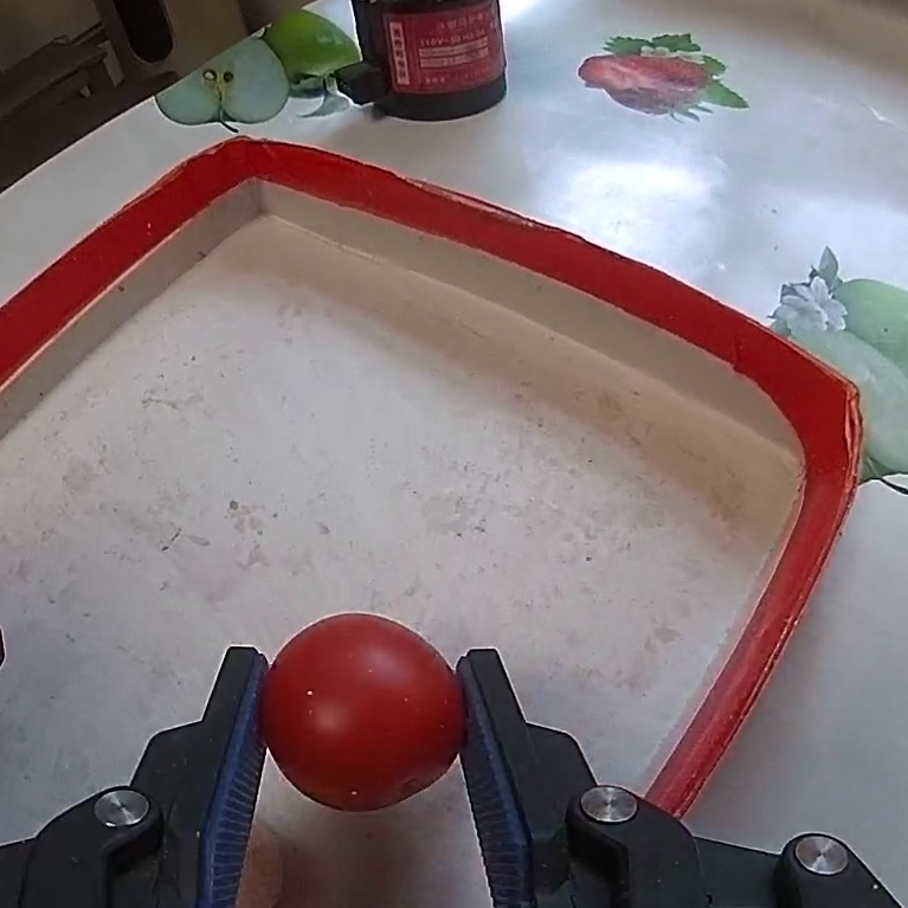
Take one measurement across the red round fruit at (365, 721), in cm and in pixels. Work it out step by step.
Physical span ≈ 3.1 cm
Edges: (316, 623), (404, 799)
Span in the image = sqrt((404 - 316)^2 + (799 - 623)^2) = 197 px
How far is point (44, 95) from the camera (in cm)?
115.3
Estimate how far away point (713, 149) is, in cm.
22.4
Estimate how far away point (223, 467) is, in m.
0.180
